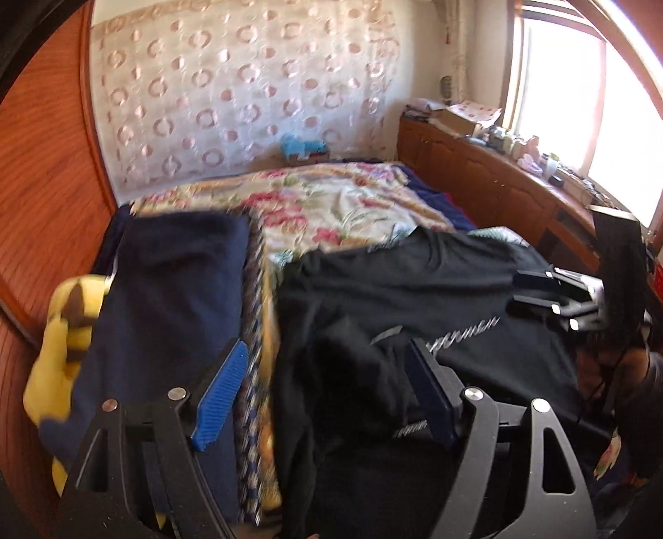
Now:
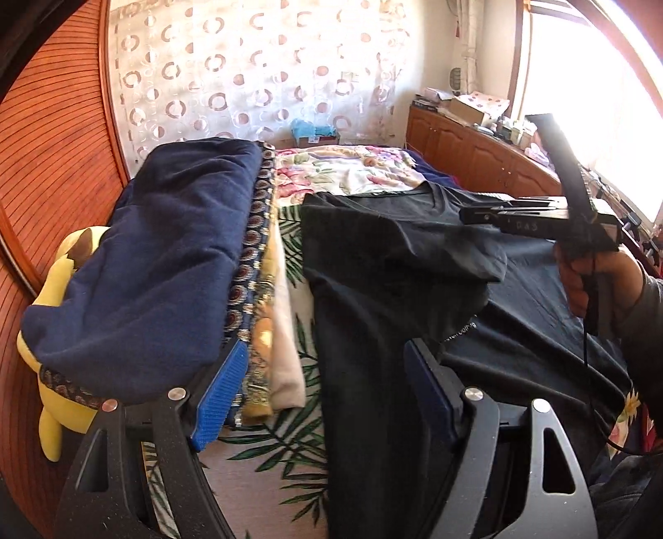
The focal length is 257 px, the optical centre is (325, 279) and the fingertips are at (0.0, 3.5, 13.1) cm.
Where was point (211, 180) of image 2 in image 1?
[198, 277]
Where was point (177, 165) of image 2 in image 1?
[160, 247]
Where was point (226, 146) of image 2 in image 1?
[209, 223]
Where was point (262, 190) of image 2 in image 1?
[251, 280]
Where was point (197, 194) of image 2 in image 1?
[185, 291]
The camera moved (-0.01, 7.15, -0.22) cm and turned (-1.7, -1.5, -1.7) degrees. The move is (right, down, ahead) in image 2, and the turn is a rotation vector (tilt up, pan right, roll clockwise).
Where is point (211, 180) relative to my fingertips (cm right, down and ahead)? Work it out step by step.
In image 1: (198, 277)
Lens distortion: too large to triangulate
Depth by eye: about 18.2 cm
Right of the camera: about -9.2 cm
Down from the camera: about -7.9 cm
Offset = (right, down, depth) - fingertips = (-9.2, -7.9, 18.2) - (0.0, 3.5, 13.1) = (-9.2, -11.4, 5.1) cm
Between the fingers? no
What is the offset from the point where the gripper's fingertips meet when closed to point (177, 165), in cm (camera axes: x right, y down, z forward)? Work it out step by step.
In image 1: (160, 247)
Lens distortion: too large to triangulate
Depth by eye: about 20.2 cm
Right of the camera: about -14.4 cm
Down from the camera: about -11.1 cm
Offset = (right, down, depth) - fingertips = (-14.4, -11.1, 20.2) - (0.0, 3.5, 13.1) = (-14.4, -14.6, 7.1) cm
Between the fingers? no
